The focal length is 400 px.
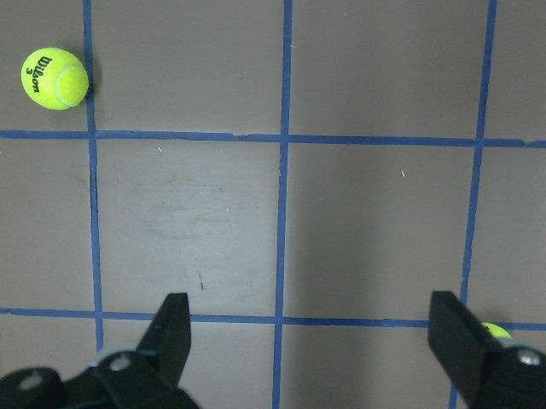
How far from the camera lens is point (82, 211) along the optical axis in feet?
1.669

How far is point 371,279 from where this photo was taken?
1.698ft

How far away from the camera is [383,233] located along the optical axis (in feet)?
1.667

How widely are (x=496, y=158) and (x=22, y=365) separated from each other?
0.680m

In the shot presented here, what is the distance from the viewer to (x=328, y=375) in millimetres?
537

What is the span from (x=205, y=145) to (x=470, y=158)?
32.9 centimetres

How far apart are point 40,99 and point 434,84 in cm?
45.3

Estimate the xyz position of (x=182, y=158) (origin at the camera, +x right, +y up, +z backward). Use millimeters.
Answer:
(-122, 56, -497)

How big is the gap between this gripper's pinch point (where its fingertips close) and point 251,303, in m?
0.380

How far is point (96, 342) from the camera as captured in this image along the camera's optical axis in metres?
0.535

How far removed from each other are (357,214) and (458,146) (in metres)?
0.148

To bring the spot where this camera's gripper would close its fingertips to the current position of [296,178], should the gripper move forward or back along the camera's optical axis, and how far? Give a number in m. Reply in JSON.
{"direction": "forward", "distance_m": 0.340}

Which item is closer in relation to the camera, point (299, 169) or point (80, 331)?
point (299, 169)

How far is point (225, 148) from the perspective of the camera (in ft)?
1.624

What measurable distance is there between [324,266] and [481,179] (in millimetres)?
224

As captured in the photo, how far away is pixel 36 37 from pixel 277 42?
11.47 inches

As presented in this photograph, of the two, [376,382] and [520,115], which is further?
[376,382]

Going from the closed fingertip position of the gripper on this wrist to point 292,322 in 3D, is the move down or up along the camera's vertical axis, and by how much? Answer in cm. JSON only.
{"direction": "down", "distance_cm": 11.9}

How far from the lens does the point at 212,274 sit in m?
0.519

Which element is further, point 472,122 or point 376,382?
point 376,382

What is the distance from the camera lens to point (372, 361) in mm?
534

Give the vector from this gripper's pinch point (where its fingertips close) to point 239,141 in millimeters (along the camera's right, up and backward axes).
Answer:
(-62, 116, -334)

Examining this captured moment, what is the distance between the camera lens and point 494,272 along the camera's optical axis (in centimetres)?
51.4

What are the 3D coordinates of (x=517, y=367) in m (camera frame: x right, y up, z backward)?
(0.056, -0.039, -0.094)

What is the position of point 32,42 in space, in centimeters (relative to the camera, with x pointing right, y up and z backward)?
(-29.9, 19.5, -47.9)
